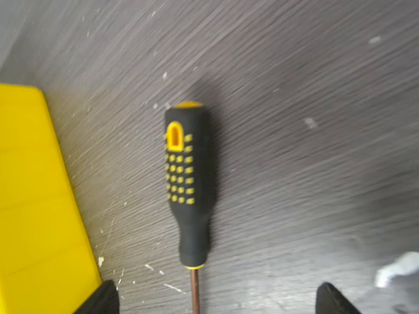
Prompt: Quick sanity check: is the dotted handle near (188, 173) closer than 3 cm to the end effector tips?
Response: No.

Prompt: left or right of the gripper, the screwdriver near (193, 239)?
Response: Left.

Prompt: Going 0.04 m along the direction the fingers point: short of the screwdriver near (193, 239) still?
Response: Yes.

